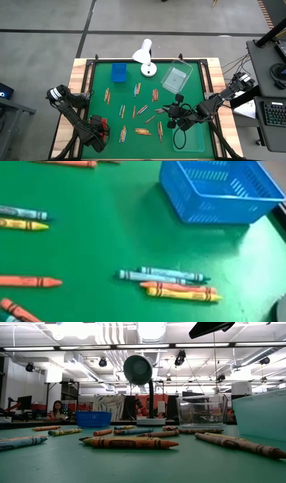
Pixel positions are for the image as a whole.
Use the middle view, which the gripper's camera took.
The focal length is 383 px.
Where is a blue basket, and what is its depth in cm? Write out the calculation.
Pixel: (223, 181)
Endpoints: (159, 182), (274, 182)
Size in pixels = 274 − 159 = 115 px
Real size ≈ 16.1 cm
Distance from the camera = focal length × real size ÷ size in pixels = 383 × 16.1 ÷ 115 = 53.6 cm
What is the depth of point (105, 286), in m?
0.39
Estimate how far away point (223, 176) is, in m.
0.58
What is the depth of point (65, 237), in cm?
41.6
